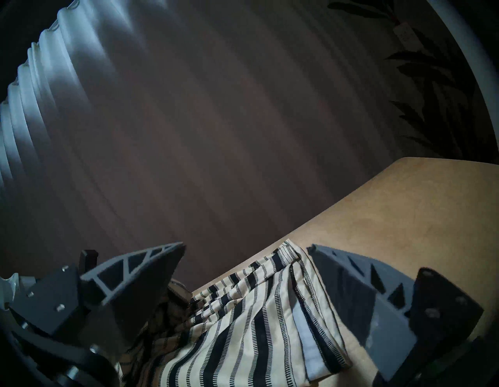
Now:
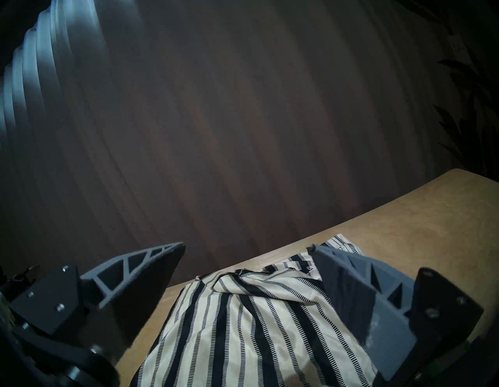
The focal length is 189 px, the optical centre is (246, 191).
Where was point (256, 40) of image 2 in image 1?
[218, 79]
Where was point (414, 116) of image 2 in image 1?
[375, 115]
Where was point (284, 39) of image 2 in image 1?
[242, 73]
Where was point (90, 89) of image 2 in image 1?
[79, 142]
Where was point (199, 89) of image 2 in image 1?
[175, 129]
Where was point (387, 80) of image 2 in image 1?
[342, 89]
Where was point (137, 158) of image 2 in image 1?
[130, 198]
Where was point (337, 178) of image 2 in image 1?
[313, 187]
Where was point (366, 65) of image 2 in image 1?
[320, 79]
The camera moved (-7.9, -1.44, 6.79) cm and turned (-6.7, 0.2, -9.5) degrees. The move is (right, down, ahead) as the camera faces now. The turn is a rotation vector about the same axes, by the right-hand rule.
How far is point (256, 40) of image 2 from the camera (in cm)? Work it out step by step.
In image 1: (218, 79)
Lens distortion: too large to triangulate
Depth by eye ≈ 70.5 cm
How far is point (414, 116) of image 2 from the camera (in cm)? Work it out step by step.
In image 1: (375, 115)
Lens distortion: too large to triangulate
Depth by eye ≈ 71.5 cm
